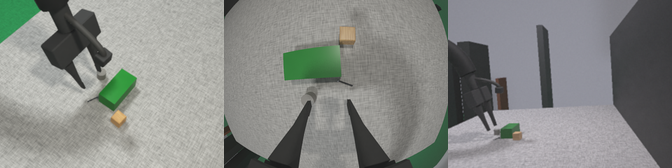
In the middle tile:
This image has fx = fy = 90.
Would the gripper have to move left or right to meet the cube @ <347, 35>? Right.
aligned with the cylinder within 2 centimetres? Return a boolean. False
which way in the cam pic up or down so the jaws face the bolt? Up.
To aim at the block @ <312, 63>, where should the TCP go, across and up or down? 2.5 centimetres left; 6.1 centimetres up.
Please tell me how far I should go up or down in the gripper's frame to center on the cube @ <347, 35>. 10.6 centimetres up.
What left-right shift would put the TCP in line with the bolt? 3.1 centimetres right.
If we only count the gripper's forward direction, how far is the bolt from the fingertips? Around 4.0 centimetres.
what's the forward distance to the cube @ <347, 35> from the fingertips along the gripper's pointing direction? Around 4.4 centimetres.
